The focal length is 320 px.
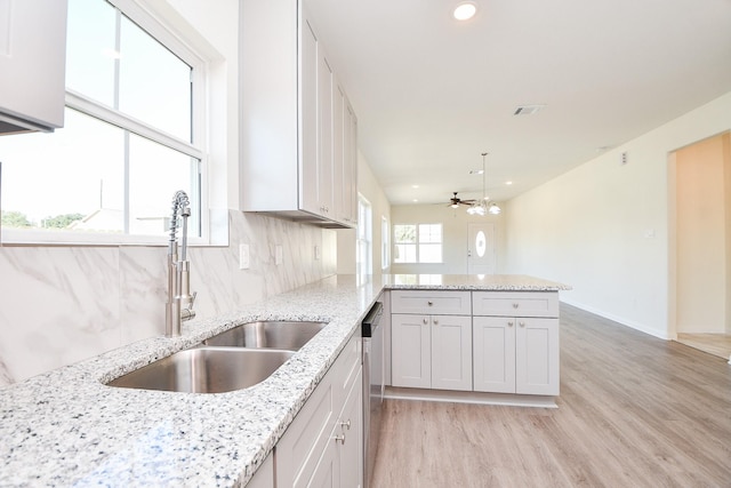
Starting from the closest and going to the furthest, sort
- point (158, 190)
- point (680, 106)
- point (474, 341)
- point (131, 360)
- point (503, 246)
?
point (131, 360)
point (158, 190)
point (474, 341)
point (680, 106)
point (503, 246)

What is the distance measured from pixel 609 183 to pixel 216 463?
6.20 meters

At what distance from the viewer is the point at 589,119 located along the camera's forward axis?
366 centimetres

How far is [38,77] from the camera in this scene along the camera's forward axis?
475 mm

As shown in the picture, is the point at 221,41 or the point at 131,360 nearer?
the point at 131,360

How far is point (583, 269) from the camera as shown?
5.82m

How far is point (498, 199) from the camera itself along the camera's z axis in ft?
32.2

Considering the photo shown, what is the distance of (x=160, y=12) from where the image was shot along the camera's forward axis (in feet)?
3.91

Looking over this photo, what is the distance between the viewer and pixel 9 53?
439mm

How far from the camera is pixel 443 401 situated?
8.18 feet

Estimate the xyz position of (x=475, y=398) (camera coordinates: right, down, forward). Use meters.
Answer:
(0.84, 1.18, 2.48)

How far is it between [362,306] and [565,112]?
335 centimetres

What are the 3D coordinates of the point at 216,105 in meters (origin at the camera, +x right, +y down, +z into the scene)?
(-0.70, -0.64, 1.51)

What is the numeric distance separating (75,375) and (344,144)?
7.00ft

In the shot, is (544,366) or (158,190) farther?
(544,366)

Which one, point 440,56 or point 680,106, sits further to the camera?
point 680,106

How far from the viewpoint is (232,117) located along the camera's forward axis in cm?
156

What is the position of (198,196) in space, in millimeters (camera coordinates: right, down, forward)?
(-755, -217, 1464)

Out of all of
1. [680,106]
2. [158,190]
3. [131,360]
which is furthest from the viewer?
[680,106]

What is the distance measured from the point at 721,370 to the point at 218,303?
13.9 ft

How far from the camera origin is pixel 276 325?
1362 millimetres

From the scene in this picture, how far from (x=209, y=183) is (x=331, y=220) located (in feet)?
2.79

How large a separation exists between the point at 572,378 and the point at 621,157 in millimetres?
3623
